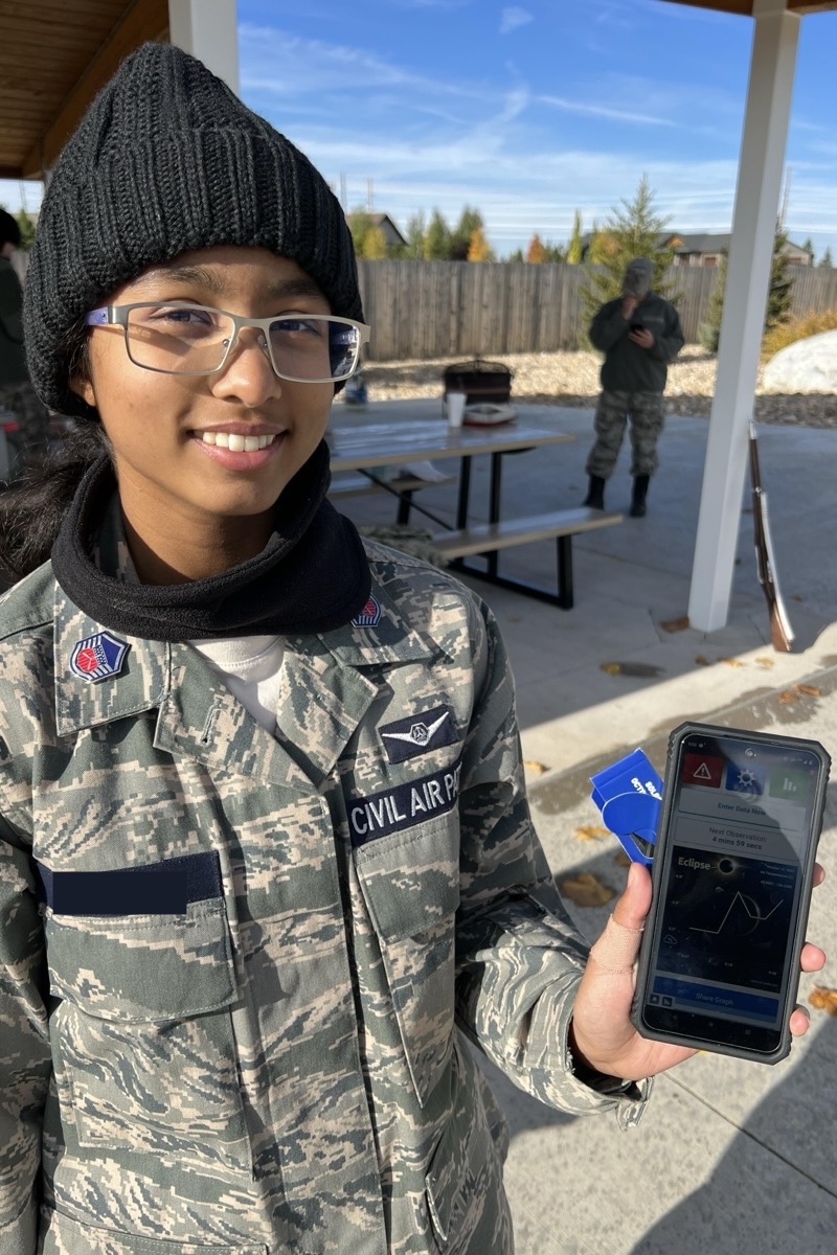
For point 494,886 versus the phone case, closer to the camera is the phone case.
The estimated depth of the civil air patrol name tape from the camera is 0.744 m.
The distance from the camera to the black knit beanie is 0.685 m.
The z-distance from the camera to the eyeglasses is 0.689 m.
The camera sees the aviation badge pin near 419,734 at a depth of 0.750 m.
From where the picture was taken, point 252,784 is about 0.704 m away.
In this image, the depth of point 422,978 is roughly 0.746 m.
